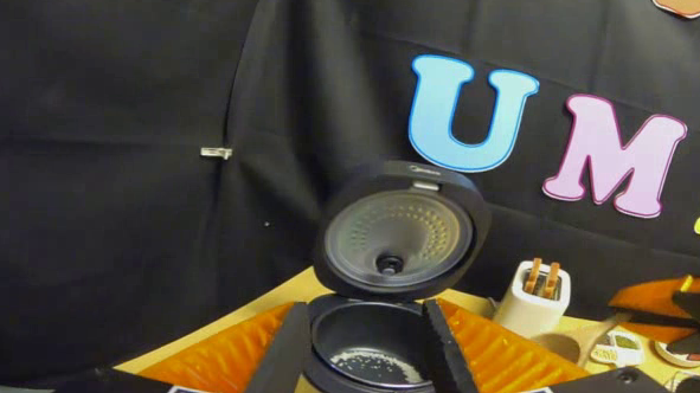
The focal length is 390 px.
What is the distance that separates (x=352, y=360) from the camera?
554 mm

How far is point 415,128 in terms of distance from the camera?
0.997 m

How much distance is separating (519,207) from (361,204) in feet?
2.007

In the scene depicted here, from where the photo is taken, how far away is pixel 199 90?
37.59 inches

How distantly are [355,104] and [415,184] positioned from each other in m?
0.638

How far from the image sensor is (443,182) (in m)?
0.459

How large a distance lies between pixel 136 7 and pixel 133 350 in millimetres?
1070

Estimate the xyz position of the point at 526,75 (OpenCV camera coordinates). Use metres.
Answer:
(0.451, -0.339, 0.857)

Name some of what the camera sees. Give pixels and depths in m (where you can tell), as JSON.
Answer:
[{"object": "chopstick holder", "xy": [535, 297], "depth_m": 0.662}, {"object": "open rice cooker", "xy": [370, 374]}]

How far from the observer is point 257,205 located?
118.1 cm

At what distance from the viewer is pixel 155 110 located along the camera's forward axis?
0.850 meters

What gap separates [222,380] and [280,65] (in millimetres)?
1109

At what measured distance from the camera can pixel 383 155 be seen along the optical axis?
3.465ft

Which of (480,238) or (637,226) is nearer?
(480,238)

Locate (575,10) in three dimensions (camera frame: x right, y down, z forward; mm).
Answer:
(590, -531, 760)

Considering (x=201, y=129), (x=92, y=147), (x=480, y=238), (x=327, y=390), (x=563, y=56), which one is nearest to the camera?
(x=327, y=390)

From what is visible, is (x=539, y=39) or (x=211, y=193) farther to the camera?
(x=211, y=193)

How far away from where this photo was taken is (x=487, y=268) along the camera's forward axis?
0.996 meters
